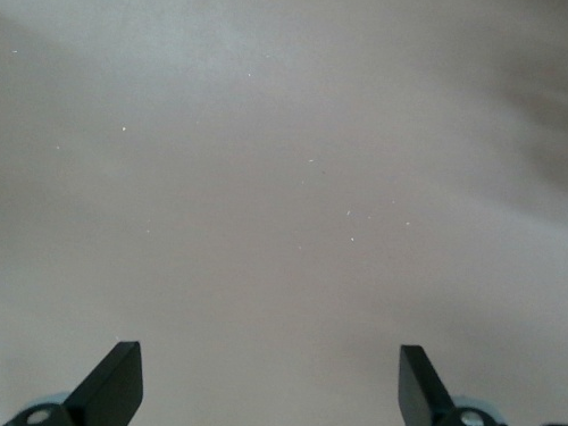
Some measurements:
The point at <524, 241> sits 57.2 cm from the camera.
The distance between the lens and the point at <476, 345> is 60.3 cm.
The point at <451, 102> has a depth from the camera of 55.6 cm.
